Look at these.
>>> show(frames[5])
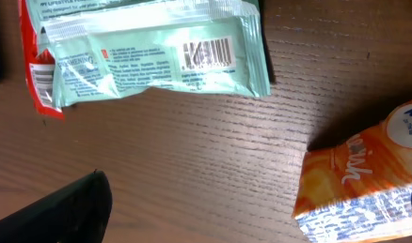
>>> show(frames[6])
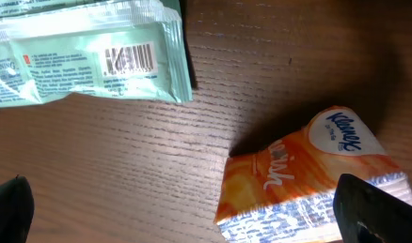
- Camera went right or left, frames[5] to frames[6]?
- Right.
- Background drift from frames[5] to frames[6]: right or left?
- Left.
